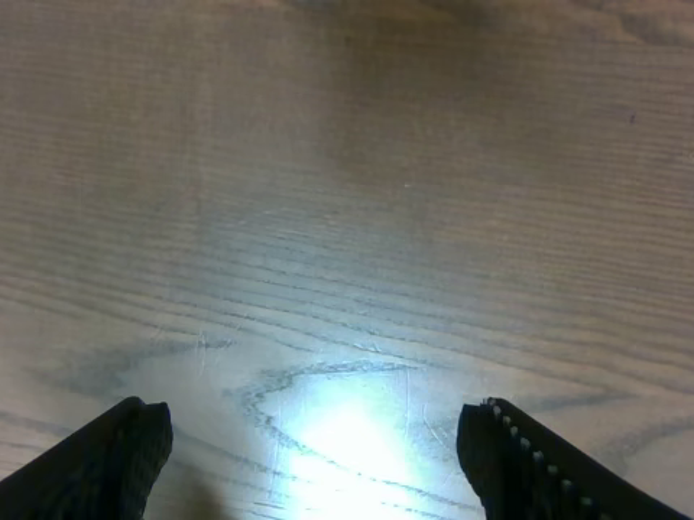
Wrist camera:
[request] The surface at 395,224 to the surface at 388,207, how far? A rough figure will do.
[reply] 1 centimetre.
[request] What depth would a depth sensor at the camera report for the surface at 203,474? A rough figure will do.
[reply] 27 centimetres.
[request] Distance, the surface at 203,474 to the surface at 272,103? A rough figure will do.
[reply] 22 centimetres.
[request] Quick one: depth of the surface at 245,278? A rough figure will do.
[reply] 26 centimetres.
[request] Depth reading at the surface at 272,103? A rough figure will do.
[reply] 24 centimetres.
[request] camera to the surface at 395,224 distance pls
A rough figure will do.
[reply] 25 centimetres.
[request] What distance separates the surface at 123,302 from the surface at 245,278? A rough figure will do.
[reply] 7 centimetres.
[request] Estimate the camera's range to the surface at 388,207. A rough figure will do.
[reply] 25 centimetres.
